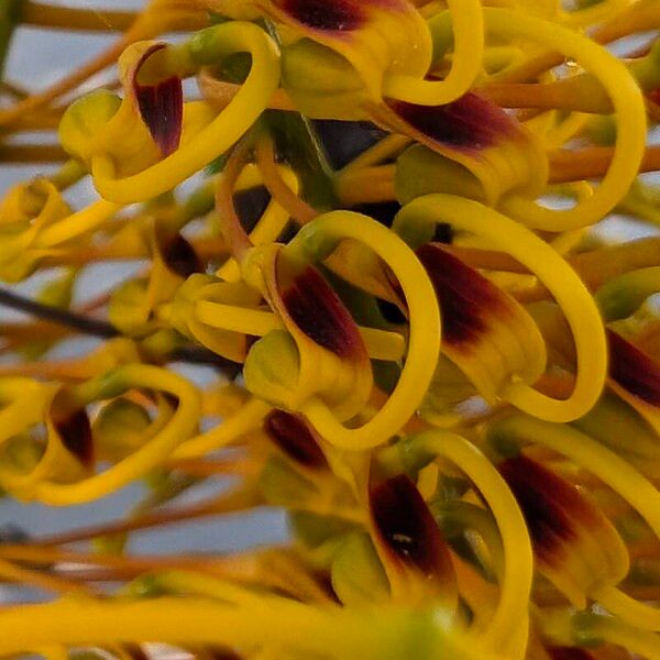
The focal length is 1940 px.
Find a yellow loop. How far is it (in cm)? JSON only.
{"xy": [417, 332], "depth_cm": 11.5}
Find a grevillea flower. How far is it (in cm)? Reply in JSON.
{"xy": [163, 113], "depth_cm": 11.7}
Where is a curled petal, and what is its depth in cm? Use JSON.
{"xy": [312, 342], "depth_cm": 11.8}
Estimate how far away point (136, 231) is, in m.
0.148
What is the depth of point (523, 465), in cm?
12.9
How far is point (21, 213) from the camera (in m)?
0.140
